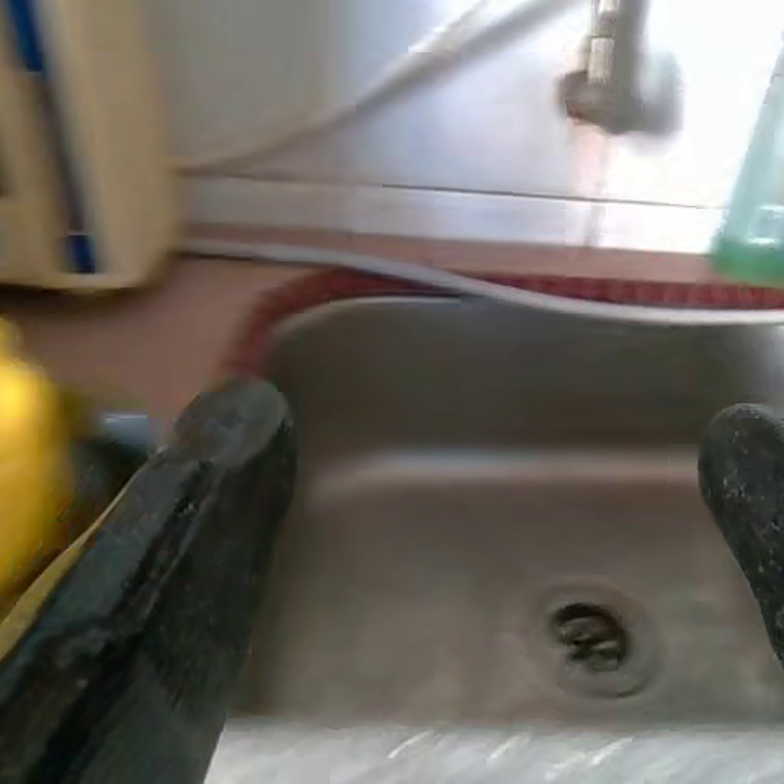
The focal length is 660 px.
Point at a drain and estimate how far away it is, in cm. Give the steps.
Location: (593, 644)
Edge pixels: (534, 620), (657, 661)
Size in the image = √((657 − 534)² + (661 − 620)²) = 130 px
Real size ≈ 7.8 cm
Depth = focal length × real size ÷ size in the image = 660 × 7.8 ÷ 130 = 39.6 cm
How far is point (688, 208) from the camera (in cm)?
51.7
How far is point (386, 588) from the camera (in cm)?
42.0
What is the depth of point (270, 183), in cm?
46.7
